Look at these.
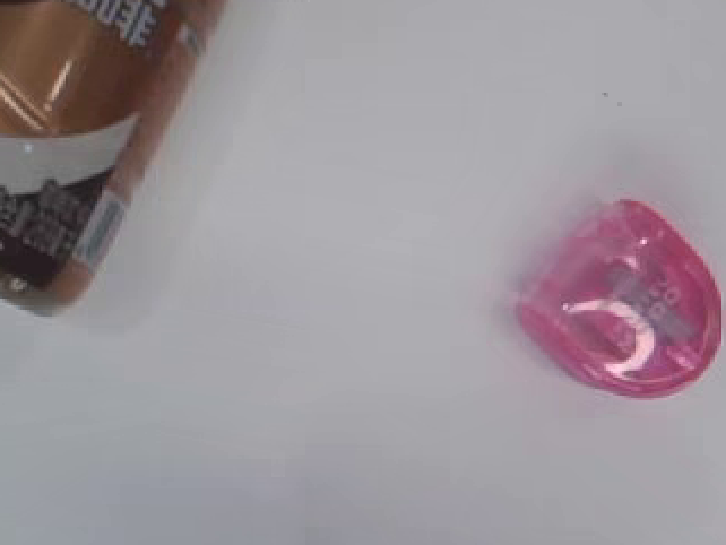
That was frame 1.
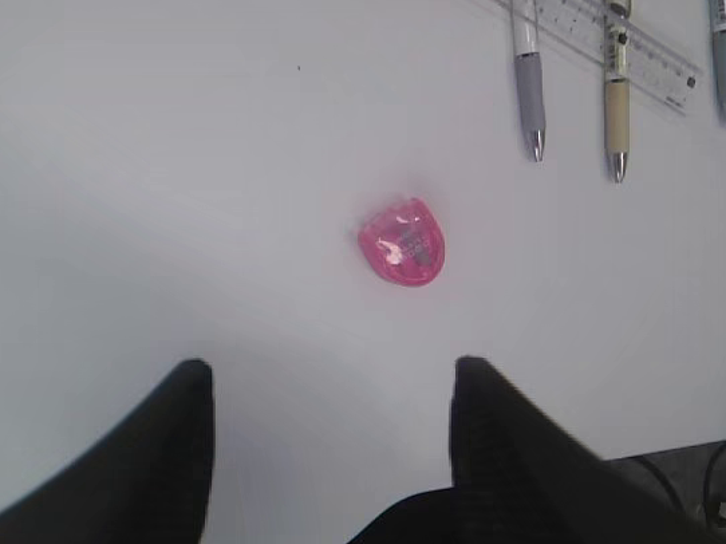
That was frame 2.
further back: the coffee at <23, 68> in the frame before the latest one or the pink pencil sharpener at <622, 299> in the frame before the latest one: The pink pencil sharpener
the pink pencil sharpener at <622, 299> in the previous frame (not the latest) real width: 0.04 m
